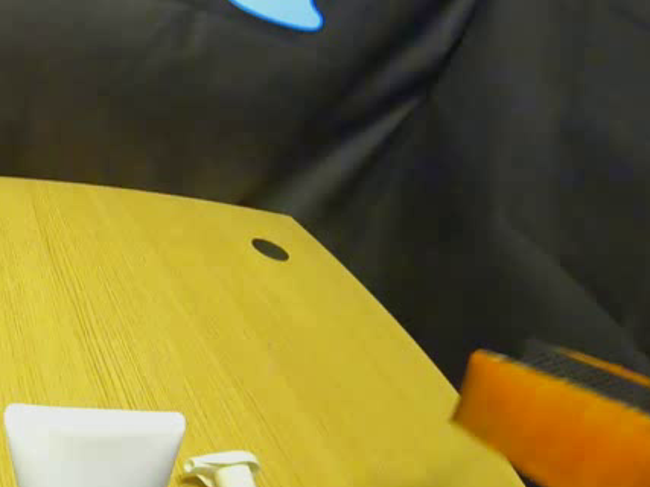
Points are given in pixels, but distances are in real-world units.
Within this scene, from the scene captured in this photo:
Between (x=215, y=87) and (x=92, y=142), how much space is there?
0.19m

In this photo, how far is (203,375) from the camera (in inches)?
14.26

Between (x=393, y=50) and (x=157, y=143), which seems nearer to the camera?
(x=157, y=143)

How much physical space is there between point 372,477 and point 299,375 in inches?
4.91

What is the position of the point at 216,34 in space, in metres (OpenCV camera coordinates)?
(-0.107, -0.325, 0.606)

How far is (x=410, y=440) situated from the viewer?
431 mm

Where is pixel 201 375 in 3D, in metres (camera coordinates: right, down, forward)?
(-0.095, 0.118, 0.362)

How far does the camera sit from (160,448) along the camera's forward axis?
0.12 meters

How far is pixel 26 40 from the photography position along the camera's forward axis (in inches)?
17.95

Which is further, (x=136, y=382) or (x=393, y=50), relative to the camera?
(x=393, y=50)

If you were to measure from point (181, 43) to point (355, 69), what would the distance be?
0.30 meters

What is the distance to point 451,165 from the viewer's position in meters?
0.89

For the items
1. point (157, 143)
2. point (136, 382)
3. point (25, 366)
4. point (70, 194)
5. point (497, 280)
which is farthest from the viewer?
point (497, 280)

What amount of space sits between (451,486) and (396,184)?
0.60m

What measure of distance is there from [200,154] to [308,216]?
0.24 meters

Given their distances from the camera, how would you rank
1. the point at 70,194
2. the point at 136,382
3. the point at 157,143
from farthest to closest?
the point at 157,143 > the point at 70,194 > the point at 136,382

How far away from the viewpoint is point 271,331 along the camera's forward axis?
18.72 inches

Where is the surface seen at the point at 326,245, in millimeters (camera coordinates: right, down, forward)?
(3, 4, 892)

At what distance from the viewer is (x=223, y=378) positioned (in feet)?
1.22

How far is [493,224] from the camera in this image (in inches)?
36.77

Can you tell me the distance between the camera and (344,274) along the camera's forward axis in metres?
0.72

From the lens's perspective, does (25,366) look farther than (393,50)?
No

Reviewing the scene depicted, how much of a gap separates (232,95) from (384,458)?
551mm
